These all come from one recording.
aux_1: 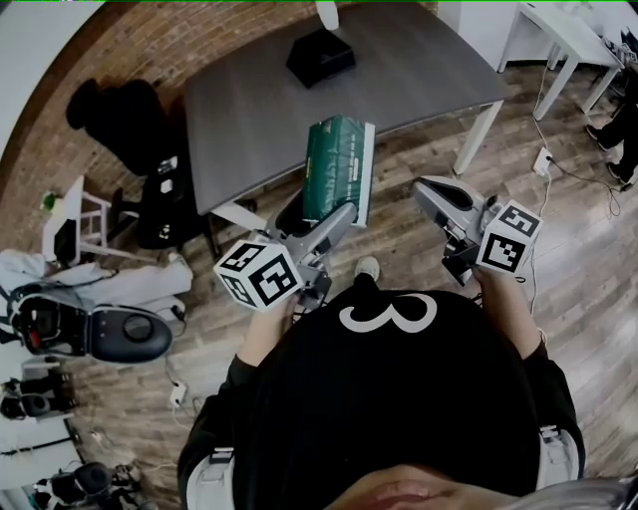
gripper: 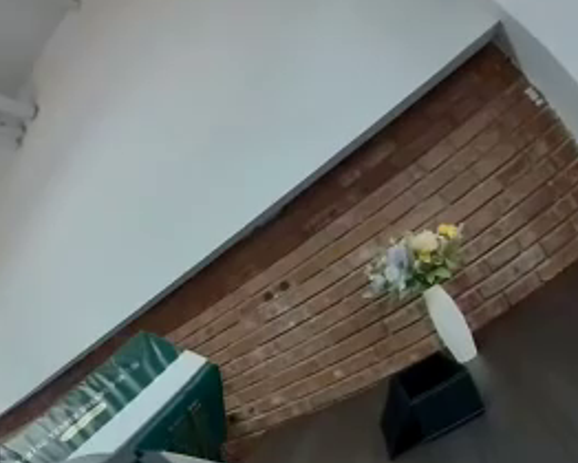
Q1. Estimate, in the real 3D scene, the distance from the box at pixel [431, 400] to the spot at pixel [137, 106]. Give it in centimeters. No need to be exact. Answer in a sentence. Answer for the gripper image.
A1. It comes to 137 cm.

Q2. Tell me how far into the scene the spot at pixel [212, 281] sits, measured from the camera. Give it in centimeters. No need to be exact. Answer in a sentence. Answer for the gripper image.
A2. That's 127 cm.

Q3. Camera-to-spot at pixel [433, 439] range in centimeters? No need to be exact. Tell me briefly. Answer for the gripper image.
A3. 58 cm.

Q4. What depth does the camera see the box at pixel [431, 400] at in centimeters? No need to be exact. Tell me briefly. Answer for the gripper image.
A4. 59 cm or so.

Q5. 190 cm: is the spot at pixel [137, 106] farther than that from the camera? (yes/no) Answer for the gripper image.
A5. No

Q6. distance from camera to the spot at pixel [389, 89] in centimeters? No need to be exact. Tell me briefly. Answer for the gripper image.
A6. Around 103 cm.

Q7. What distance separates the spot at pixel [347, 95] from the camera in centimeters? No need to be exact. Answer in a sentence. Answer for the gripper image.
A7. The spot at pixel [347, 95] sits about 106 cm away.

